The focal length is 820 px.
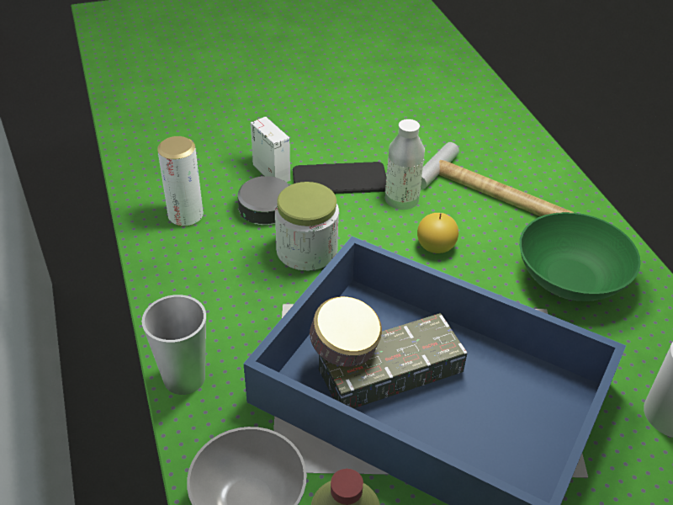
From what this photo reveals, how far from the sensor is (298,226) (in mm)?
1118

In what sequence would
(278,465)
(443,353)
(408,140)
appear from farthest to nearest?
(408,140) → (443,353) → (278,465)

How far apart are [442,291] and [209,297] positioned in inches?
12.60

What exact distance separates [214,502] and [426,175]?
24.96 inches

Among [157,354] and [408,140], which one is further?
[408,140]

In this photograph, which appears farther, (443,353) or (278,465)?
(443,353)

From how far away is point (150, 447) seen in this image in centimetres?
188.4

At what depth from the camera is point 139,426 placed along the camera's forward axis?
1925 millimetres

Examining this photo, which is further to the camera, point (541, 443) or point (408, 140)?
point (408, 140)

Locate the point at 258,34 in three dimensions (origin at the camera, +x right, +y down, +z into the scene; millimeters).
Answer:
(-160, -449, 1677)

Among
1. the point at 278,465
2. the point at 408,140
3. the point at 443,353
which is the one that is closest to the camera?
the point at 278,465

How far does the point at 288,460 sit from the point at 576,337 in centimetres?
38.3

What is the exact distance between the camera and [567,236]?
1.207 metres

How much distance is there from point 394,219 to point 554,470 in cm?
46.9

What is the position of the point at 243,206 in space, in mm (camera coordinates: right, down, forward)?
(-140, -69, 1232)

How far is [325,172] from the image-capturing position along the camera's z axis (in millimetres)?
1332

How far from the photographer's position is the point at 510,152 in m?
1.395

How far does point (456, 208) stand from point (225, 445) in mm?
559

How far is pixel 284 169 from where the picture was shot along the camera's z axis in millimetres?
1303

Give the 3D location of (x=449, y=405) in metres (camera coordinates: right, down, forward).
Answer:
(0.139, 0.188, 1.005)

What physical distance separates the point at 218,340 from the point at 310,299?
14.0cm

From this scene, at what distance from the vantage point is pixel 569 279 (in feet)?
3.833

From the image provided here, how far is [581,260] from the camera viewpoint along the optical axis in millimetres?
1196
